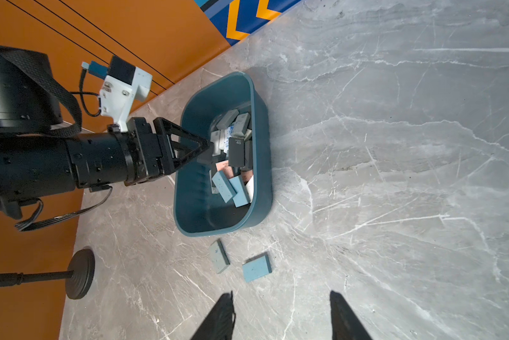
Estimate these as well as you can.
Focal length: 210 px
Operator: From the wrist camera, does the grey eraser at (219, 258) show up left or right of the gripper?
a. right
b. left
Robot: b.
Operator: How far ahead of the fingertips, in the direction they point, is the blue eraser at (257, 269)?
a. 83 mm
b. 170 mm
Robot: b.
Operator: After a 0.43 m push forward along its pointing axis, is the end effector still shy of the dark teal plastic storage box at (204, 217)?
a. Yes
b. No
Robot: b.
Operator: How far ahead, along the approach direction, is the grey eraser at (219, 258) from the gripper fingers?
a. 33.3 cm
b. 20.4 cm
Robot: b.
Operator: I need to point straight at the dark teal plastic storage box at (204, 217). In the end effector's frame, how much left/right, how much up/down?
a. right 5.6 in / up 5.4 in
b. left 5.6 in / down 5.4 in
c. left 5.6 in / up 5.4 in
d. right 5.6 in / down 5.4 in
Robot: b.
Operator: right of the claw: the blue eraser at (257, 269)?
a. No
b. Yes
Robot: a.
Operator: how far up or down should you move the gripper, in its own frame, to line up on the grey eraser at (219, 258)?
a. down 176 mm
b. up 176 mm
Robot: a.
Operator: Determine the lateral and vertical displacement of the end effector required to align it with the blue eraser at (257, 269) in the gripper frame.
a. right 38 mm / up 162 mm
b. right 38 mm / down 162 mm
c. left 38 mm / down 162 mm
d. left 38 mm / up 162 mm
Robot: c.
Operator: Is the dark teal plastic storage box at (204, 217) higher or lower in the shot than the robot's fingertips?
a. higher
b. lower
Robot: a.
